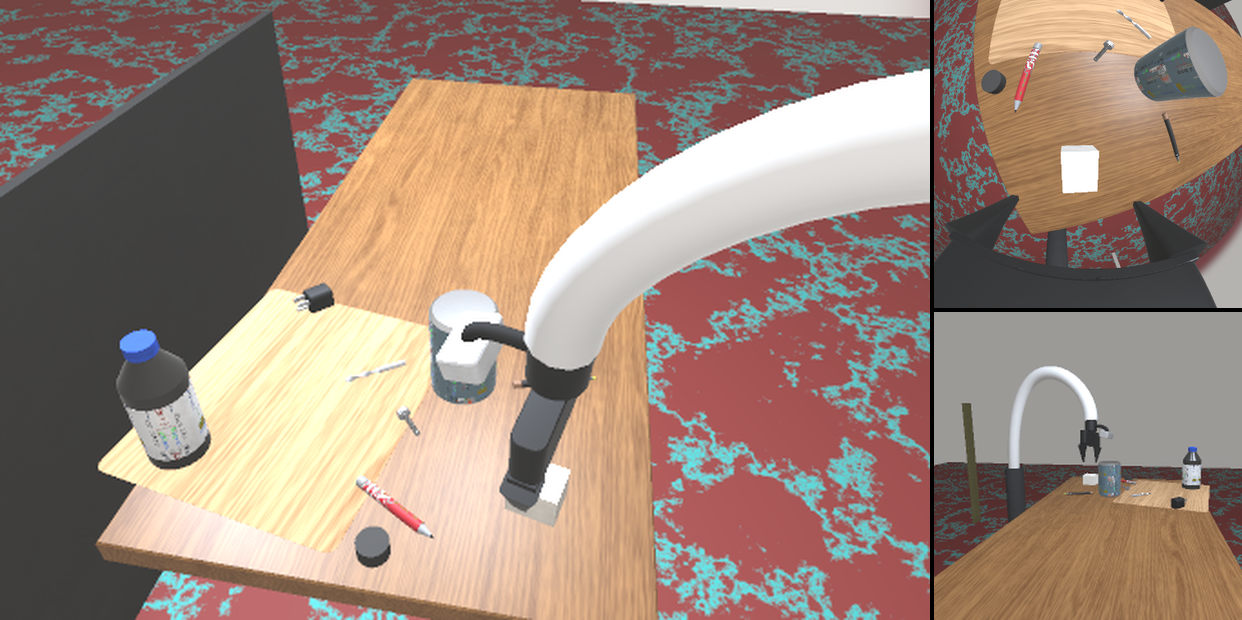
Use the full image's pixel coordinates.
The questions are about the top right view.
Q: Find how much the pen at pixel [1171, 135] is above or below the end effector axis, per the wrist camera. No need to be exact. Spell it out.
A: forty-three millimetres up
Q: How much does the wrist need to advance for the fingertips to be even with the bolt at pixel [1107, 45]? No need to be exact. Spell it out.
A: eighty-eight millimetres
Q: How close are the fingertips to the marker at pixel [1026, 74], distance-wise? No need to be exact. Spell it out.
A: one hundred fifty-four millimetres
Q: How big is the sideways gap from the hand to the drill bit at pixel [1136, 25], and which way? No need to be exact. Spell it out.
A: eighty-eight millimetres to the right
